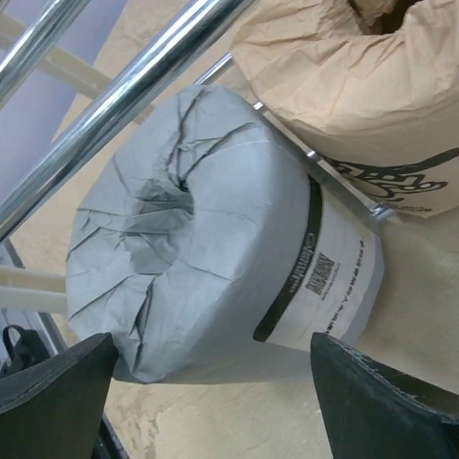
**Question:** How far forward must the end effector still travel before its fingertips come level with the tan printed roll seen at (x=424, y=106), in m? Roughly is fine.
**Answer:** Approximately 0.01 meters.

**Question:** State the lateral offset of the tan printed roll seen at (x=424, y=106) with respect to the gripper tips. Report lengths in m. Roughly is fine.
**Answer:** That's 0.05 meters to the right.

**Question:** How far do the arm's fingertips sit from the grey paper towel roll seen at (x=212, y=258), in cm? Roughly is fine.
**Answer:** The gap is 3 centimeters.

